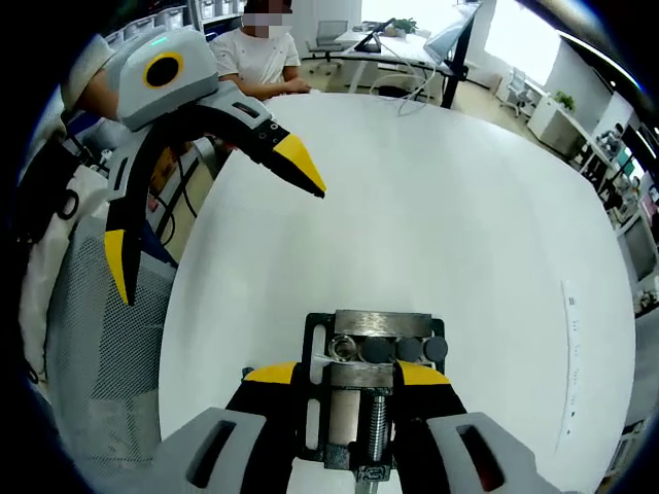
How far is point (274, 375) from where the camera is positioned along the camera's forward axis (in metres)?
0.089

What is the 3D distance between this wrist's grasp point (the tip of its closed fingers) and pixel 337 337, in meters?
0.032

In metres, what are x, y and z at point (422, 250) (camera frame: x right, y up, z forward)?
(0.095, 0.012, 0.240)

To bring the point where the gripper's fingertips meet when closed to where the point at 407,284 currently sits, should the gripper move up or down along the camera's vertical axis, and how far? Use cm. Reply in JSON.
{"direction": "up", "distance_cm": 3.7}

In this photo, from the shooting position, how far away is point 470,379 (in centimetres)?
17.6

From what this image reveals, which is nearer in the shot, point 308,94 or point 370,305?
point 370,305

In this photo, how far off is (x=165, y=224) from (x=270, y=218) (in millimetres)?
1394

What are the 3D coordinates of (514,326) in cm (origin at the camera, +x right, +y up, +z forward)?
(21.3, -8.0, 19.6)

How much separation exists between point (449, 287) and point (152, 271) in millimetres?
364

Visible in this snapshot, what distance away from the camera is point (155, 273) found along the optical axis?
208 millimetres

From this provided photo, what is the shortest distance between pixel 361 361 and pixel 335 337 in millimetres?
27

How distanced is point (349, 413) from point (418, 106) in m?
0.586

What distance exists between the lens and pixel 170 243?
1.077 m

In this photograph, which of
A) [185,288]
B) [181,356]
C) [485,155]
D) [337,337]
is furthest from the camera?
[485,155]

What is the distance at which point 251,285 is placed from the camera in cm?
22.2

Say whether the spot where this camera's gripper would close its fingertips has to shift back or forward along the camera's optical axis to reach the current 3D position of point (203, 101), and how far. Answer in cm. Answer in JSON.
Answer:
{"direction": "back", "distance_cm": 1.8}

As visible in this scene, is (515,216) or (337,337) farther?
(515,216)

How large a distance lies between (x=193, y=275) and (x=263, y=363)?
0.460ft

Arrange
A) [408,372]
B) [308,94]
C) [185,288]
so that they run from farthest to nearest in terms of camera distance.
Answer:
1. [308,94]
2. [185,288]
3. [408,372]

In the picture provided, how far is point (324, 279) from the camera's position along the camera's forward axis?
0.225 metres

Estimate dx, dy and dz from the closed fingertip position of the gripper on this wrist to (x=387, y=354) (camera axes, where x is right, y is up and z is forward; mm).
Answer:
(28, -1, 10)

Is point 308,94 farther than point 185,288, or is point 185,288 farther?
point 308,94

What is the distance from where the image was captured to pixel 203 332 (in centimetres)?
19.7

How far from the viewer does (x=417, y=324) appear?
16.2cm

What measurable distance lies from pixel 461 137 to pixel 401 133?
0.145 m

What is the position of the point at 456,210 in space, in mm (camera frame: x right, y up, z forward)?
(161, 70, 266)

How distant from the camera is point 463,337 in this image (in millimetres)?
197
